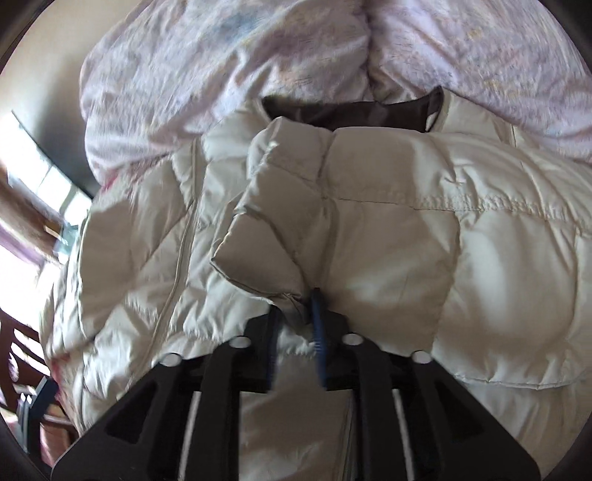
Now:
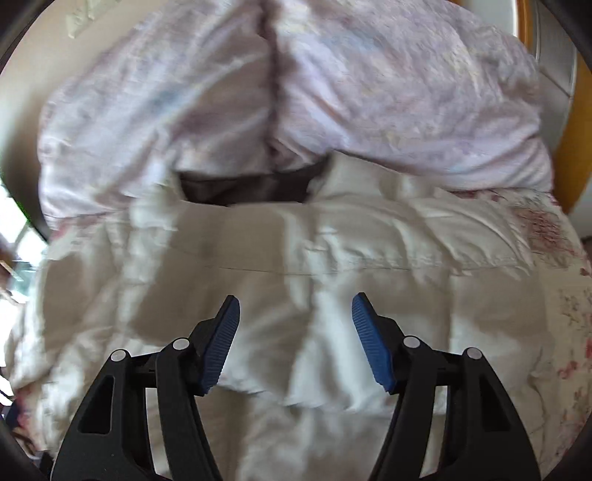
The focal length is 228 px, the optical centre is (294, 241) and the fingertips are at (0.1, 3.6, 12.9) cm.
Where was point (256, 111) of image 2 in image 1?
[355, 37]
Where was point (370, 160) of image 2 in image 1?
[478, 104]
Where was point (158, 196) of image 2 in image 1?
[239, 122]
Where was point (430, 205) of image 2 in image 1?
[544, 157]
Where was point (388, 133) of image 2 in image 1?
[493, 80]
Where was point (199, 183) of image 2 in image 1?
[292, 108]
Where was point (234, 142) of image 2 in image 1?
[332, 66]
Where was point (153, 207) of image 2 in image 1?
[233, 134]
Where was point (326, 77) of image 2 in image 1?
[429, 13]
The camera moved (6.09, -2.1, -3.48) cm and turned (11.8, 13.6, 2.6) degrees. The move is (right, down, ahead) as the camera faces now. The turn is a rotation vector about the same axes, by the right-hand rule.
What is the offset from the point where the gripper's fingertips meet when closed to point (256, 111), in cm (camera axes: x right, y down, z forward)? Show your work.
In image 1: (355, 37)
Lens distortion: too large to triangulate
Estimated depth ≈ 26.0 cm
Right of the camera ≈ -5.0 cm
Down from the camera ≈ -16.8 cm
From the fingertips = (right, down, depth) − fingertips = (-5.0, -16.8, 26.0) − (0.1, 3.6, 12.9) = (-5.1, -20.4, 13.1) cm
Between the fingers? no
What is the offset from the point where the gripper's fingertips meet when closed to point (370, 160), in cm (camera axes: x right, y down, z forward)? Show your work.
In image 1: (478, 104)
Lens distortion: too large to triangulate
Estimated depth ≈ 26.9 cm
Right of the camera ≈ 9.7 cm
Down from the camera ≈ -10.4 cm
From the fingertips = (right, down, depth) − fingertips = (9.7, -10.4, 26.9) − (0.1, 3.6, 12.9) = (9.6, -14.0, 14.0) cm
Between the fingers? no
